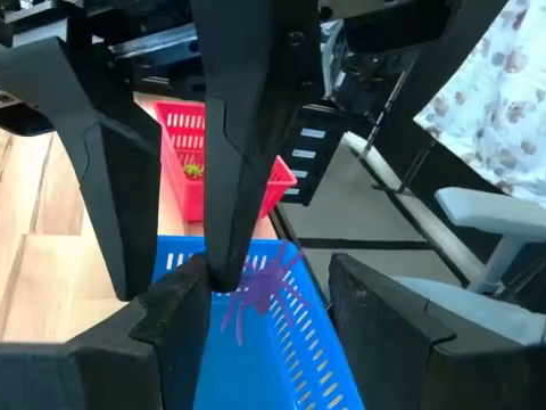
the red basket seen at x=193, y=199 depth along approach from fingertips (cm):
21.8
measured fingertip distance to the blue basket seen at x=272, y=341 (cm):
18.4
the red basket seen at x=193, y=199 sideways correction (cm; positive means left):
5.4
